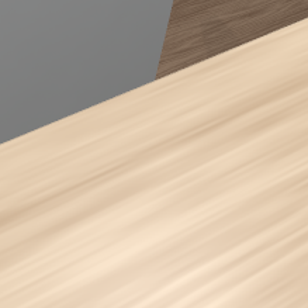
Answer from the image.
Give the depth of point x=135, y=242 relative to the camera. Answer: Point x=135, y=242 lies at roughly 32.0cm from the camera.
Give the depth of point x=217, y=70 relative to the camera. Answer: Point x=217, y=70 lies at roughly 38.6cm from the camera.
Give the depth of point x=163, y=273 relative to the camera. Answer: Point x=163, y=273 lies at roughly 31.3cm from the camera.
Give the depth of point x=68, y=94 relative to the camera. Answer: Point x=68, y=94 lies at roughly 85.5cm from the camera.
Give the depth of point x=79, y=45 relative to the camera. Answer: Point x=79, y=45 lies at roughly 80.6cm from the camera.
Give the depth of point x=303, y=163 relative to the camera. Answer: Point x=303, y=163 lies at roughly 35.9cm from the camera.
